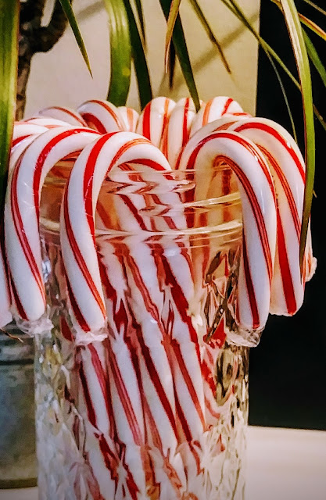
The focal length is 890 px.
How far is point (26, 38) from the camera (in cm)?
36.1
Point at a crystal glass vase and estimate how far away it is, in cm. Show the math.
Position in the image: (148, 351)
Edge pixels: (134, 499), (162, 173)
Size in pixels = √((162 - 134)² + (499 - 173)²) = 327 px
Actual size ≈ 11.5 cm
Depth = focal length · actual size / size in pixels = 890 · 11.5 / 327 = 31.3 cm
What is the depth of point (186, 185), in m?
0.294
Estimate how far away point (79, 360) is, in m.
0.315
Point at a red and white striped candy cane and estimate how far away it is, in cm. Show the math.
Position in the image: (112, 273)
Edge pixels: (96, 141), (171, 455)
Size in pixels = √((171 - 96)² + (455 - 141)²) = 323 px
Actual size ≈ 11.0 cm
Depth = focal length · actual size / size in pixels = 890 · 11.0 / 323 = 30.3 cm
